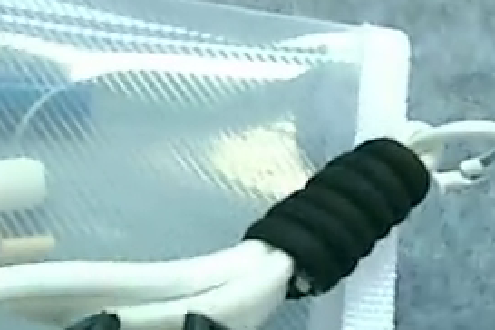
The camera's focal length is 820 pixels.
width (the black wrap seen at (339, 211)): 17 mm.
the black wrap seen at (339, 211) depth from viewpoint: 148 mm.
